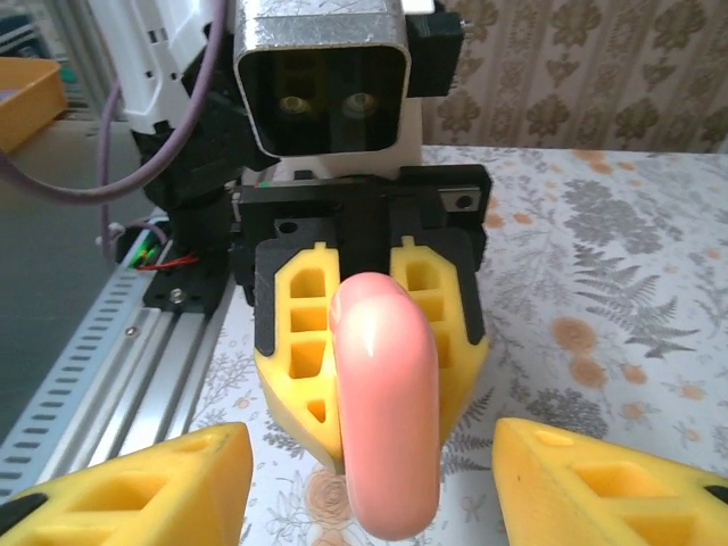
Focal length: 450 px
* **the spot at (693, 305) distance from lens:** 43.2 cm
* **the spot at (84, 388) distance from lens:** 35.6 cm
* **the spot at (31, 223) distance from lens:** 51.2 cm
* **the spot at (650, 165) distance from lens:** 63.0 cm
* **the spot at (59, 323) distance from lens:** 40.5 cm
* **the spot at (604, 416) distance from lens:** 34.4 cm
